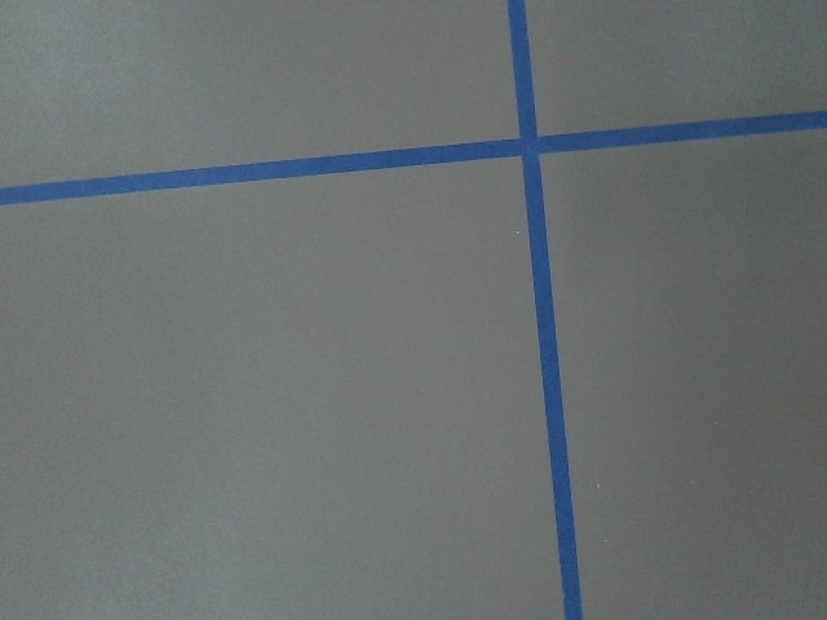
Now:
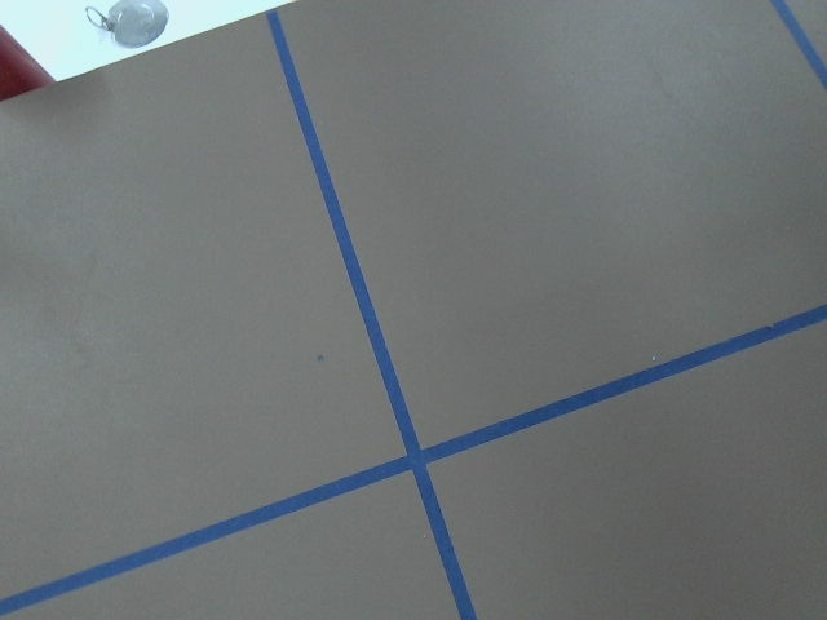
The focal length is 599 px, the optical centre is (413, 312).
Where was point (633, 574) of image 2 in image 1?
[739, 329]
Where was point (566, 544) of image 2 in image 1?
[675, 280]
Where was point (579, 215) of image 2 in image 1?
out of view
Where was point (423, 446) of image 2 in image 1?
[541, 133]
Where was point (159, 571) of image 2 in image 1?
[201, 198]
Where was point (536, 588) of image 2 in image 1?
[628, 318]
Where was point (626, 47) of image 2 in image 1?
out of view
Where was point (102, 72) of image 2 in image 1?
out of view
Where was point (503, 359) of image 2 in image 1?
[665, 53]
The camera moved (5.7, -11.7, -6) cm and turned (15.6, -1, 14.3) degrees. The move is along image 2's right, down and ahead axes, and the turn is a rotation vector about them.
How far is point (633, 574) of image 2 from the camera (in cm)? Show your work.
In image 1: (739, 329)
Lens distortion: small
With the camera's turn undone = (739, 329) rotated by (-15.6, 1, -14.3) degrees = (776, 409)
Disparity in y = 409 − 574 = -165 px
Pixels from centre = 409 − 312 = 97 px
Depth = (focal length × move down − pixels from centre × move ahead) / disparity = (599 × (-11.7) − 97 × (-6)) / (-165) = (-7008.3 − (-582)) / (-165) = -6426.3 / (-165) = 38.9 cm
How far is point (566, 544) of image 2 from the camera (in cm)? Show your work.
In image 1: (675, 280)
Lens distortion: small
With the camera's turn undone = (675, 280) rotated by (-15.6, 1, -14.3) degrees = (694, 377)
Disparity in y = 377 − 544 = -167 px
Pixels from centre = 377 − 312 = 65 px
Depth = (focal length × move down − pixels from centre × move ahead) / disparity = (599 × (-11.7) − 65 × (-6)) / (-167) = (-7008.3 − (-390)) / (-167) = -6618.3 / (-167) = 39.6 cm
